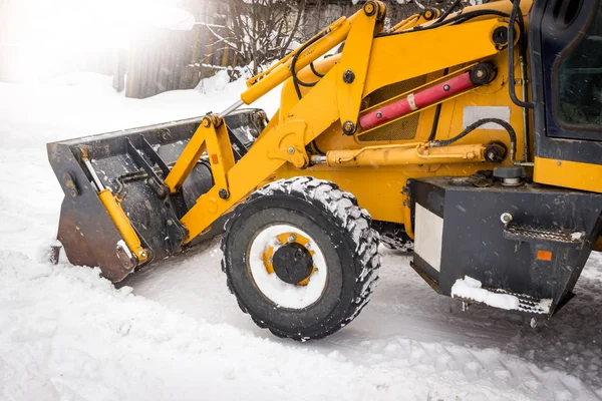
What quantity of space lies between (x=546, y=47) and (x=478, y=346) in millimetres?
1746

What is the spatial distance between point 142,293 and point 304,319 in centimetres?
151

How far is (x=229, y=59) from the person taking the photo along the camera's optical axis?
14.2 m

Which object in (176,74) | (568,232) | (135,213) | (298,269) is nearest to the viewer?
(568,232)

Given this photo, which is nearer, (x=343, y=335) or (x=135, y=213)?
(x=343, y=335)

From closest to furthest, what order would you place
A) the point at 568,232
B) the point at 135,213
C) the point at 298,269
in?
the point at 568,232 → the point at 298,269 → the point at 135,213

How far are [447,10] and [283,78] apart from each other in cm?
116

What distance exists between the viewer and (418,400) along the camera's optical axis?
2.82 meters

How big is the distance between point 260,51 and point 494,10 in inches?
424

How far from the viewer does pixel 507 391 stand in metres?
2.92

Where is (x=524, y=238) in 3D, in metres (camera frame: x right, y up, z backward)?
(1.08, -0.18, -2.75)

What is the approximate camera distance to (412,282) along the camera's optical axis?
444 centimetres

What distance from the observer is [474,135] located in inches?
131

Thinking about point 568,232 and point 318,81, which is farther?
point 318,81

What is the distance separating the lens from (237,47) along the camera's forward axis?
1369cm

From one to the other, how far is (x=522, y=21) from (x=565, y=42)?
14.7 inches

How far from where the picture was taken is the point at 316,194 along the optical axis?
327 centimetres

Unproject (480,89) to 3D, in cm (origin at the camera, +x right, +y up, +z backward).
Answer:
(102, 63, -326)

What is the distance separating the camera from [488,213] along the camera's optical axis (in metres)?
2.90

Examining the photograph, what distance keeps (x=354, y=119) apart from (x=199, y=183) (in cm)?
199

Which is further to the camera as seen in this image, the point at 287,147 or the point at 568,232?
the point at 287,147

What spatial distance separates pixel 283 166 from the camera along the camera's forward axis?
4.03m

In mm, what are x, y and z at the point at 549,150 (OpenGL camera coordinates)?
(1221, 244, -2805)
